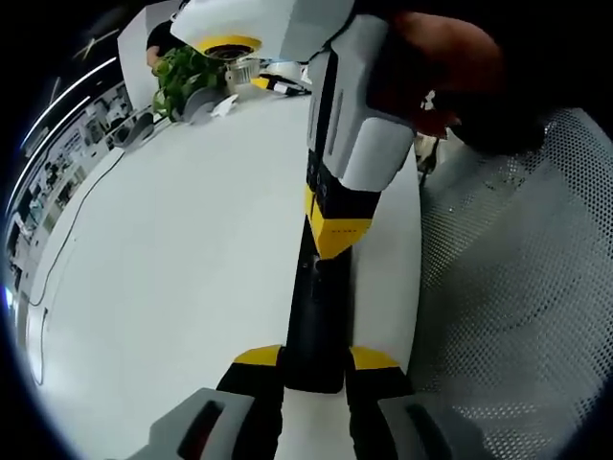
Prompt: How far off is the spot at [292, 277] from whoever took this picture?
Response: 145 mm

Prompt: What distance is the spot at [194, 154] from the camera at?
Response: 258 mm

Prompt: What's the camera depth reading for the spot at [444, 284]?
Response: 128 mm

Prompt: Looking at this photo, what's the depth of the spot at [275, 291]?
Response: 139 mm

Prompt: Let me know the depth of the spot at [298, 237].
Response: 165 mm

